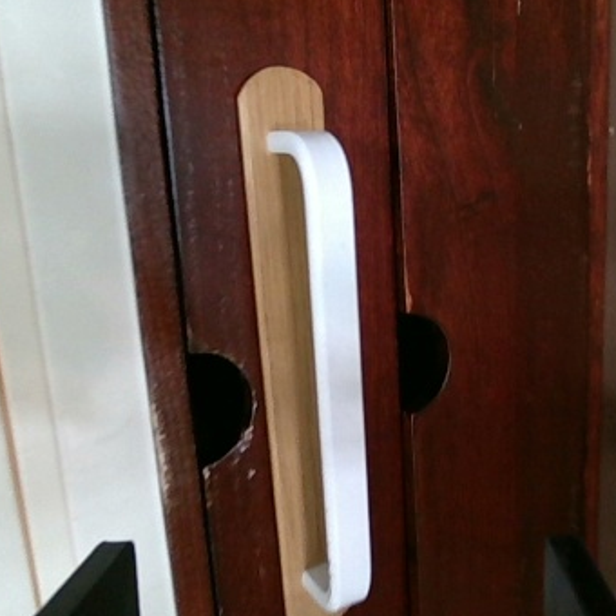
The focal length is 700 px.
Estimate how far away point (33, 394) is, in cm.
20.9
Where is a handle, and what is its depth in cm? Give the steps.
Pixel: (339, 580)
Endpoints: (307, 132), (345, 607)
Apparent size = √((345 − 307)² + (607 − 132)²) = 477 px
Real size ≈ 16.1 cm
Distance from the camera = focal length × real size / apparent size = 700 × 16.1 / 477 = 23.6 cm
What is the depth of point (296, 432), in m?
0.25
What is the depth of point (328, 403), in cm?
22.4
